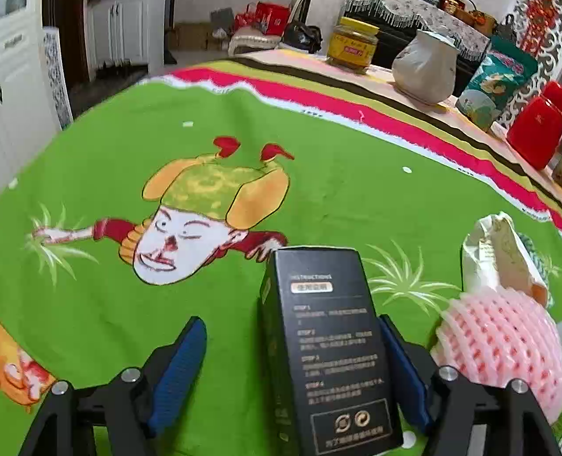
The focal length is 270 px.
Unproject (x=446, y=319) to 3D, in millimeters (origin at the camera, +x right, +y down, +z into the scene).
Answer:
(96, 51, 129)

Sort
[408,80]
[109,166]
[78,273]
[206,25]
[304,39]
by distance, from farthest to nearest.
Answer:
[206,25] > [304,39] > [408,80] > [109,166] > [78,273]

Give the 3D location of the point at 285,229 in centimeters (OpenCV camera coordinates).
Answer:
(0.3, 0.1, 16.7)

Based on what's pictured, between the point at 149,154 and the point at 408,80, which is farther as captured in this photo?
the point at 408,80

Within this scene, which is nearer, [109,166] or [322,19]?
[109,166]

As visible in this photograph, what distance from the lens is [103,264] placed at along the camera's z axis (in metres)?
0.131

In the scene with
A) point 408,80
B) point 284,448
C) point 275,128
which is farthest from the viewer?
point 408,80

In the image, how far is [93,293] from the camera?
4.67 inches

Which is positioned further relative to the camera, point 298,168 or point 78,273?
point 298,168

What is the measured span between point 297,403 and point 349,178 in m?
0.176

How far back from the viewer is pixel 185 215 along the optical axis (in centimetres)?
16.2

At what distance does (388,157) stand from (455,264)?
126mm

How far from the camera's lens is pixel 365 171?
0.225 m

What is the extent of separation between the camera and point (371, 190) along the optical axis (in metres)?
0.210

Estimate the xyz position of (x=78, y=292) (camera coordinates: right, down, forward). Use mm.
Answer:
(-113, 33, 116)

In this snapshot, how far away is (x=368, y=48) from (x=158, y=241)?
49.3cm

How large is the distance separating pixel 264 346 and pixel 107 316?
0.082 m

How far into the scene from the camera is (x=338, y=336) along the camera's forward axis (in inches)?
3.54

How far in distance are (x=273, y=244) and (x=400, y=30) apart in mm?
2215

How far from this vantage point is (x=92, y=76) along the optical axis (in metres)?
2.125

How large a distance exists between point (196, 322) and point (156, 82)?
0.321 meters

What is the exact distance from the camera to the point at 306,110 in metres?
0.282

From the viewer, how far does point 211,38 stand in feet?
9.336
